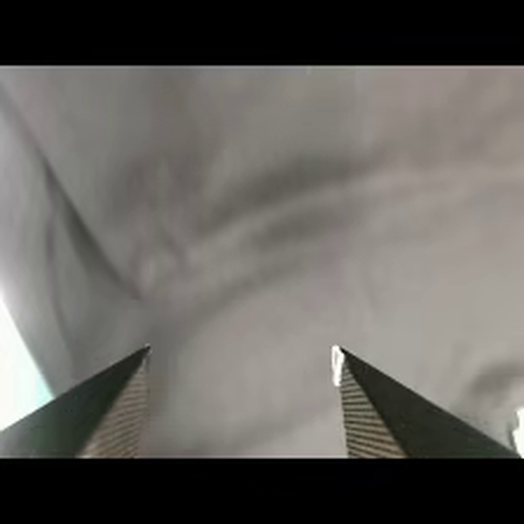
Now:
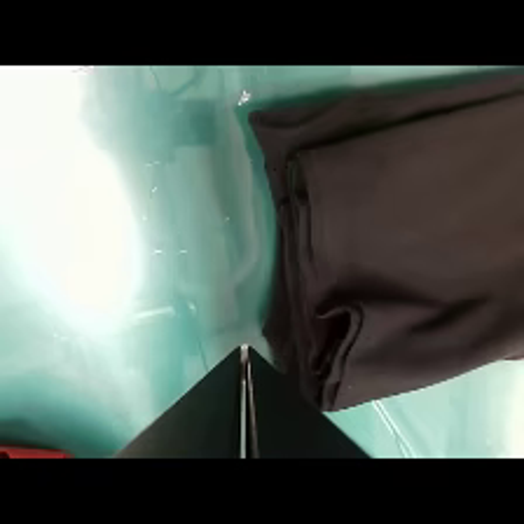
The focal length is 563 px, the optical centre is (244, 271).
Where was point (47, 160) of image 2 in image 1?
out of view
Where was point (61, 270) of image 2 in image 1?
out of view
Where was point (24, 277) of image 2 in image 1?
out of view
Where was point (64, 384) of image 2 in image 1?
out of view
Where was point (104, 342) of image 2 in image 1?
out of view
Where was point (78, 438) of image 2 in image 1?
out of view
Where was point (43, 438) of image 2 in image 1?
out of view
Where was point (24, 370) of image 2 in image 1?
out of view
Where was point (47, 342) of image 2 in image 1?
out of view
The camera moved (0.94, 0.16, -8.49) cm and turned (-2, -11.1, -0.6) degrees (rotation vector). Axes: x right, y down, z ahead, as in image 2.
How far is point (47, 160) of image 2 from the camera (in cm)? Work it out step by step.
In image 1: out of view, so can't triangulate
Estimated depth: about 27.8 cm
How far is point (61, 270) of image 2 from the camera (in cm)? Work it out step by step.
In image 1: out of view, so can't triangulate
Estimated depth: about 30.4 cm
